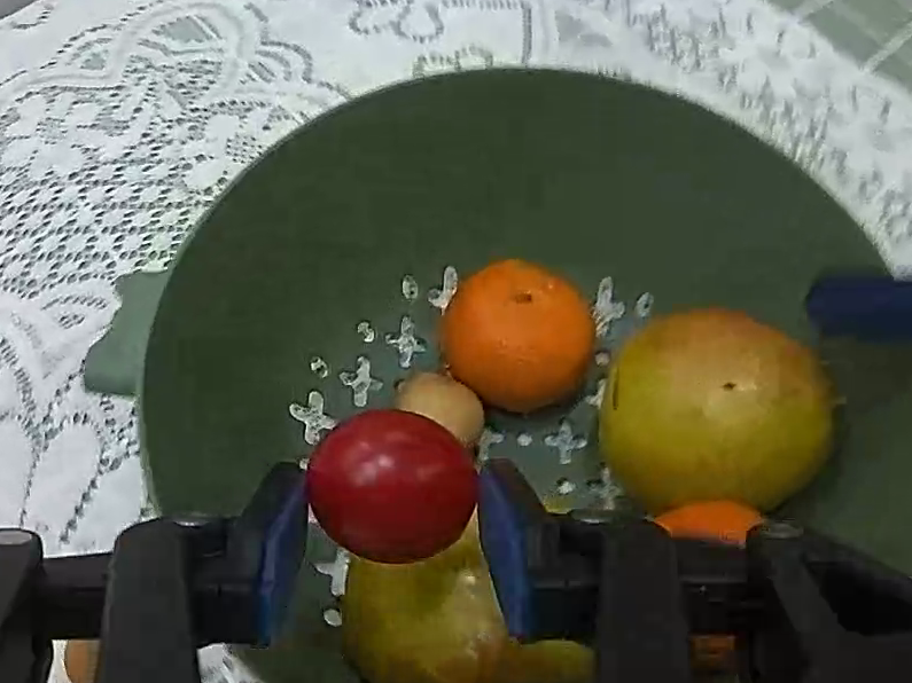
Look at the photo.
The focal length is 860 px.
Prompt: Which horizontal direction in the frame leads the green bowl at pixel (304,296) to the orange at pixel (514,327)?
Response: Right

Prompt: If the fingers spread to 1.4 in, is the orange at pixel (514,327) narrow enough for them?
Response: No

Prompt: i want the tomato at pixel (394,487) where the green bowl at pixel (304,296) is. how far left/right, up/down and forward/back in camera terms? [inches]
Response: 1.1 in left, 1.2 in up, 4.4 in forward

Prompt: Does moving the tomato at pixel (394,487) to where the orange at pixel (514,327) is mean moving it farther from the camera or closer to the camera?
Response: Farther

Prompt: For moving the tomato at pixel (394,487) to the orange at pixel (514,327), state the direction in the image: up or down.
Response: Up

